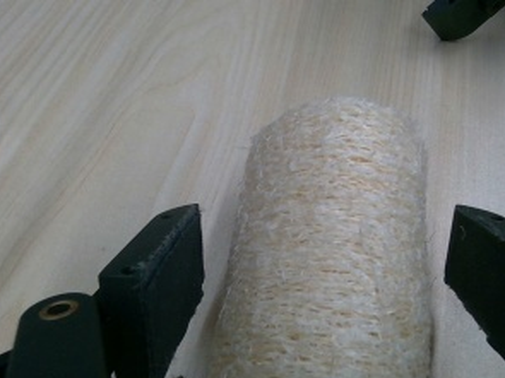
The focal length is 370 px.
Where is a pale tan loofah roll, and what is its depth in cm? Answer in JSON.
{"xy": [324, 332], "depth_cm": 6.4}
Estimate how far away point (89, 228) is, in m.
0.125
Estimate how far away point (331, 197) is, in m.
0.075
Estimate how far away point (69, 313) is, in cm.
6.2
